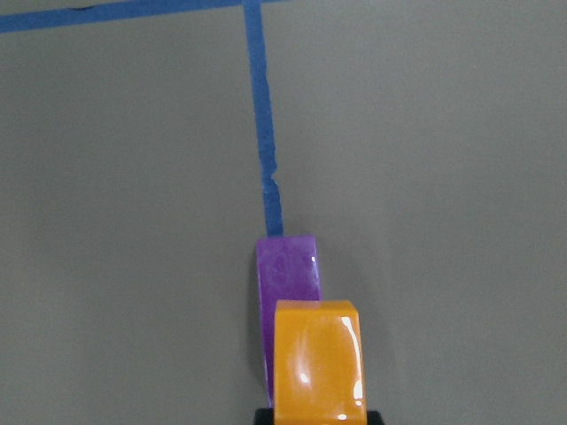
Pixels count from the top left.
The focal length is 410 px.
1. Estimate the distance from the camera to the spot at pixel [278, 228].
231 millimetres
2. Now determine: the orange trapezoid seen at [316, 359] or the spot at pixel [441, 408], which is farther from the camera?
the spot at pixel [441, 408]
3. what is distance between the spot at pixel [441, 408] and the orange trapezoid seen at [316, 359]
125 millimetres
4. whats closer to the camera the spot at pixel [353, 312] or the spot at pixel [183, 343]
the spot at pixel [353, 312]
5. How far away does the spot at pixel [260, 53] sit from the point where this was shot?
232 millimetres
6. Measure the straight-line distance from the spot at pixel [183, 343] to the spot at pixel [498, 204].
193 millimetres
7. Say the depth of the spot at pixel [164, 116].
232 millimetres
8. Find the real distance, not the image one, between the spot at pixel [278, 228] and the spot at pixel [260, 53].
100 millimetres
